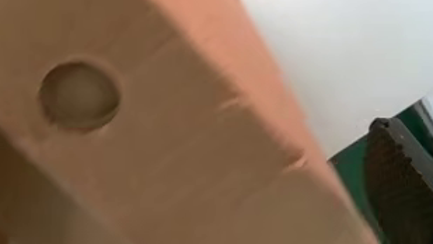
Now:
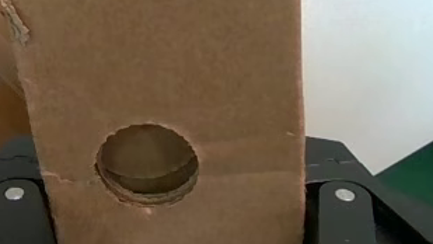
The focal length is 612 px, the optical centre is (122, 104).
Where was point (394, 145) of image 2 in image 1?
[345, 129]
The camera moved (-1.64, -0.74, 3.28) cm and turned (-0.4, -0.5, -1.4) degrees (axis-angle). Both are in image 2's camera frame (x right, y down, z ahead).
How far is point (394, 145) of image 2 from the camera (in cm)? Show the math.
Same point in image 1: (345, 129)
Lens distortion: small
Without the rotation = (345, 129) rotated by (0.4, 0.5, 1.4) degrees = (350, 130)
Disparity in x = 350 - 394 = -44 px
Pixels from centre = 350 - 122 = 228 px
Depth = (focal length * move right - pixels from centre * move ahead) / disparity = (612 * (-1.64) - 228 * 3.28) / (-44) = (-1003.68 - 747.84) / (-44) = -1751.52 / (-44) = 39.8 cm
